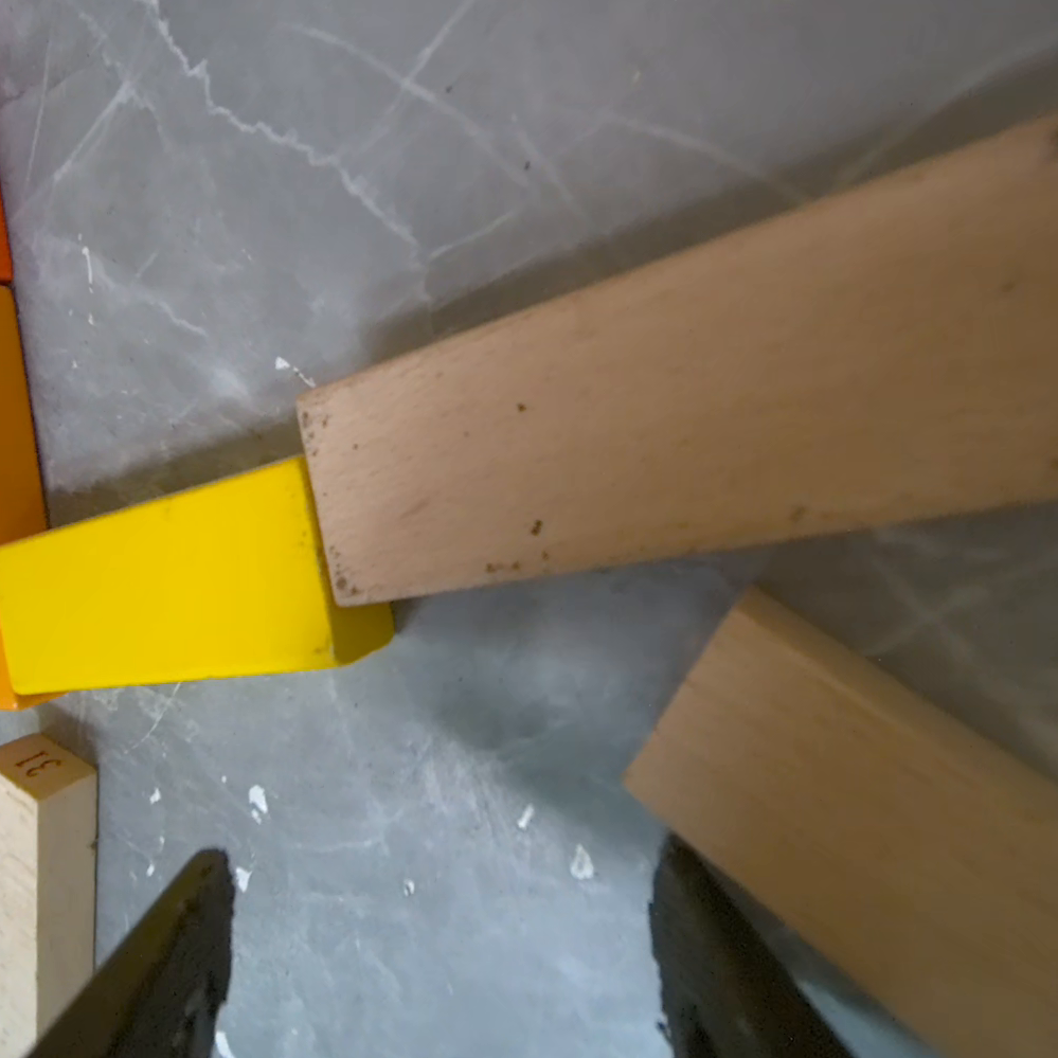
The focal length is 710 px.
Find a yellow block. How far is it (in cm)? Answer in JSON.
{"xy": [183, 587], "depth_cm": 12.1}
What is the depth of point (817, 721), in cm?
7.9
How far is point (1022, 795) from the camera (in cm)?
7.2
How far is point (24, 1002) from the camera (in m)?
0.164
